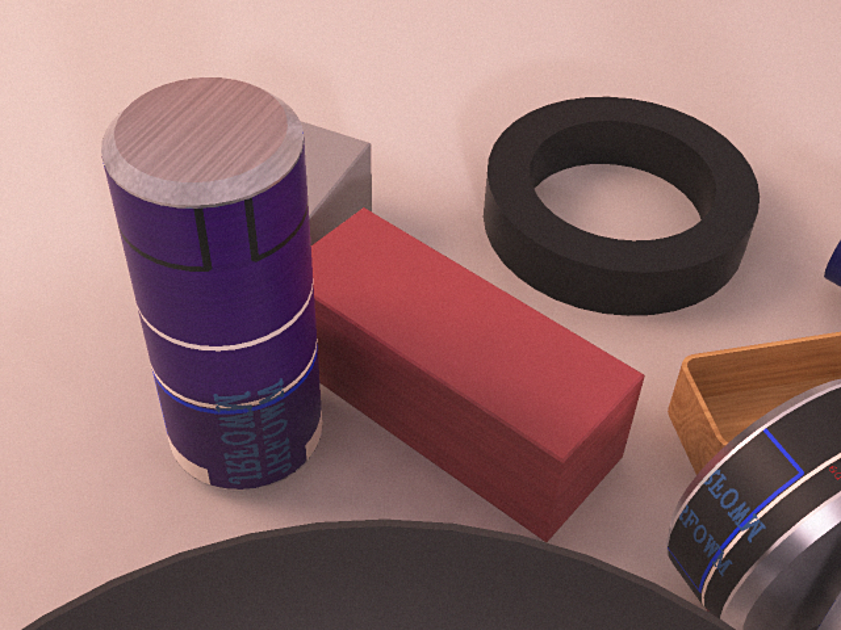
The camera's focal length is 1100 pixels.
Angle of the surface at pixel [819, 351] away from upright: 0 deg
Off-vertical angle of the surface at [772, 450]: 56 deg
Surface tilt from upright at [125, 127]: 90 deg
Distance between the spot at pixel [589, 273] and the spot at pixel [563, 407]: 4 inches
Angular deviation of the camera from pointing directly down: 43 deg
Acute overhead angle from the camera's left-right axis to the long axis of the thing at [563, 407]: 40 deg
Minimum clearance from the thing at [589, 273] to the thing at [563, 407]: 2 inches
